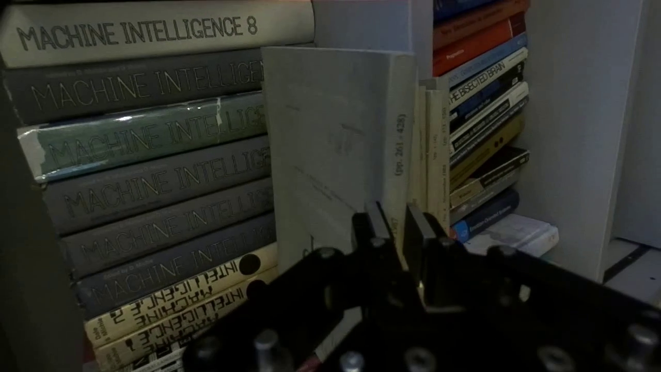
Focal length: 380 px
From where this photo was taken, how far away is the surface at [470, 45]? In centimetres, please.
52 cm.

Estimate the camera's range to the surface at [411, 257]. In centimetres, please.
15 cm.

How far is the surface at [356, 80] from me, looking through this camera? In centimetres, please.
17 cm.

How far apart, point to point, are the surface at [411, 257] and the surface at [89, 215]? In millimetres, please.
275 mm.

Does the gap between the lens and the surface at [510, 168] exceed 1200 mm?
No.

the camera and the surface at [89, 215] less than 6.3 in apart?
No.

